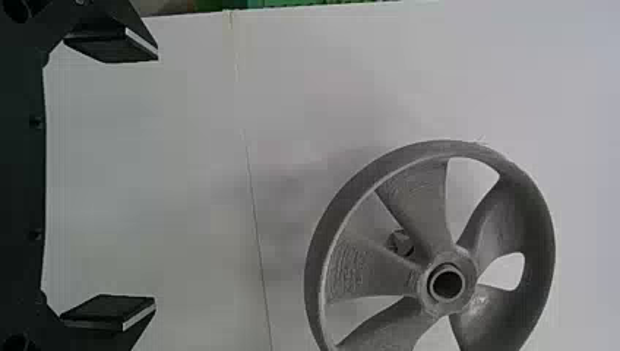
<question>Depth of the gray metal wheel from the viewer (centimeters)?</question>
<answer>~32.9 cm</answer>
